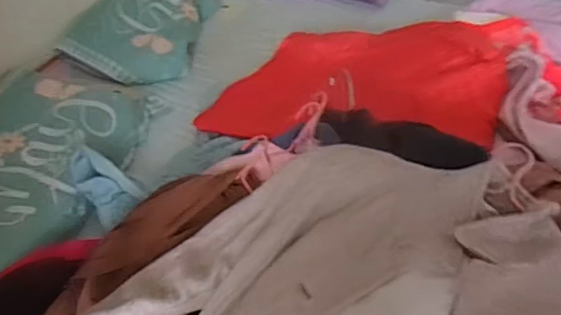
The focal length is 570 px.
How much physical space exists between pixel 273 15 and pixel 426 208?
39.10 inches

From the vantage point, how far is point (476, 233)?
76.4 cm

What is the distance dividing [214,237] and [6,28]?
1.14 m

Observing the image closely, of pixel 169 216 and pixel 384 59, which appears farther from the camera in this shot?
pixel 384 59

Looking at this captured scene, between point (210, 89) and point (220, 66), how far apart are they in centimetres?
8.1

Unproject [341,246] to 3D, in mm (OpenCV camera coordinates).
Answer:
(77, 114, 769)

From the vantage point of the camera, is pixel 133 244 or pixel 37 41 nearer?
pixel 133 244

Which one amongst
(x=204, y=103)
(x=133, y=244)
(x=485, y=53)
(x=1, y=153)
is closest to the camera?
(x=133, y=244)

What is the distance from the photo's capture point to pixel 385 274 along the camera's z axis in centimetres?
73.0

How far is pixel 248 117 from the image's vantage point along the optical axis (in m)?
1.40

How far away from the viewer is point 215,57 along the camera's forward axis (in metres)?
1.59

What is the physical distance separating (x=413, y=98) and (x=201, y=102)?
55.1cm

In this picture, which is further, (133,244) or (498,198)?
(133,244)

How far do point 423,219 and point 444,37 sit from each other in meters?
0.80

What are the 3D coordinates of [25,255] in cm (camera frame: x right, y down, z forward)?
(-51.3, 19.8, 111.1)

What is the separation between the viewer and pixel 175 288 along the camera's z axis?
825 millimetres

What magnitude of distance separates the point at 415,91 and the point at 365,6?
491 mm

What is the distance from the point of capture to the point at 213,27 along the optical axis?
5.276ft

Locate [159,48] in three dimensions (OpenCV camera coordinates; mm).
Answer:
(-339, -305, 1543)

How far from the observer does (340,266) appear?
74.3 centimetres

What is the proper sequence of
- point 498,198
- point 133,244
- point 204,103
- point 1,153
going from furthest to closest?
point 204,103 > point 1,153 > point 133,244 > point 498,198

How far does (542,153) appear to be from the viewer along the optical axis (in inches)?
44.50

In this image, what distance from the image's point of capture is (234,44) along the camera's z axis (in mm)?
1607
